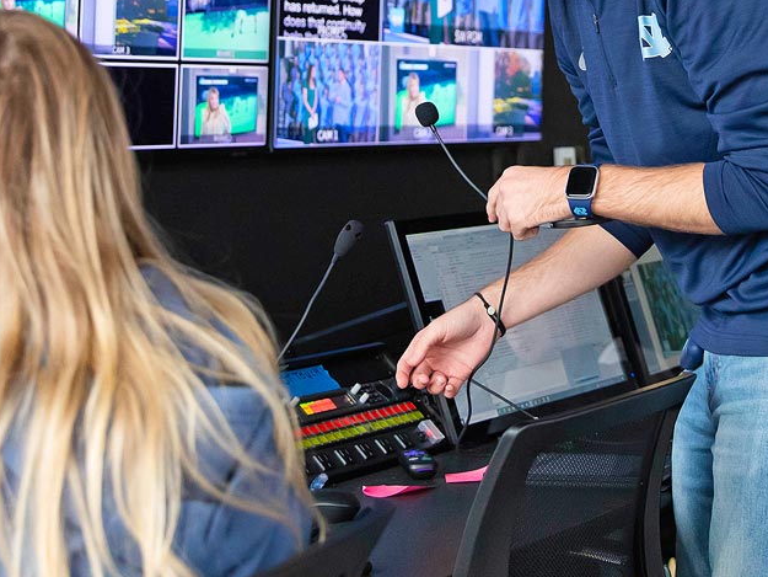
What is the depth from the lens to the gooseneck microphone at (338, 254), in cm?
242.2
